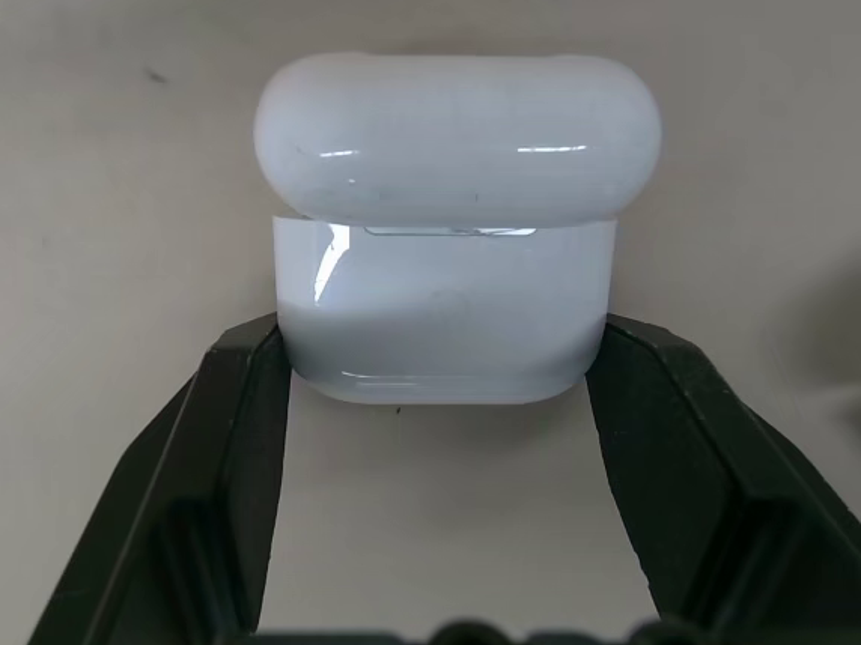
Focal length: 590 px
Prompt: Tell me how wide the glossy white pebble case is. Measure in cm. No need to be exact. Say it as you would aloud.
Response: five centimetres

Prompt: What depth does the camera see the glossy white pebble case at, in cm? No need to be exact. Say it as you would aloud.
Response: seven centimetres

